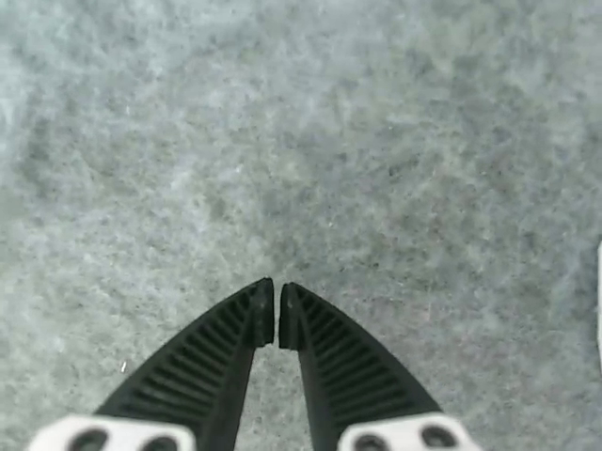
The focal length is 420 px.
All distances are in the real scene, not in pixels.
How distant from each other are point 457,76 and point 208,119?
0.235 feet

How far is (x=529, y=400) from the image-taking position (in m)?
0.141

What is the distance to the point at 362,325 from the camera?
0.135 m

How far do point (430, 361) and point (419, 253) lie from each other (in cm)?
3.7

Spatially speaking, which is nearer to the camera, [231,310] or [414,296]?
[231,310]

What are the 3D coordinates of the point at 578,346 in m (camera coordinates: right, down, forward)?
(0.087, 0.039, 0.138)

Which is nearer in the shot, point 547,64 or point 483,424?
point 547,64

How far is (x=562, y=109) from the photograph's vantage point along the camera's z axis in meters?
0.122

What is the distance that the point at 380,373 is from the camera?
0.091 metres

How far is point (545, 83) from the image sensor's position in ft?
0.394

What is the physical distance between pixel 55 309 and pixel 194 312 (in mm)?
43

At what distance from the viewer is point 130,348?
0.136 m

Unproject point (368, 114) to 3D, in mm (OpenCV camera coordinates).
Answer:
(17, -32, 122)

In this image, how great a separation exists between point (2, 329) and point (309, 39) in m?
0.129

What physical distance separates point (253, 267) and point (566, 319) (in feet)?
0.331

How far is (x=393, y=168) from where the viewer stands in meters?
0.125

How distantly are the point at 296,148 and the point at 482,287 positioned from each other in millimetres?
72

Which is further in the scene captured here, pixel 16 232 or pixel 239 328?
pixel 16 232

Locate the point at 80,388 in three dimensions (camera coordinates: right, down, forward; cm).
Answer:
(-7.5, 5.3, 13.8)

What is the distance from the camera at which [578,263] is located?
13.2cm

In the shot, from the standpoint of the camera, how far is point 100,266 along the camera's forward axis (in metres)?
0.130
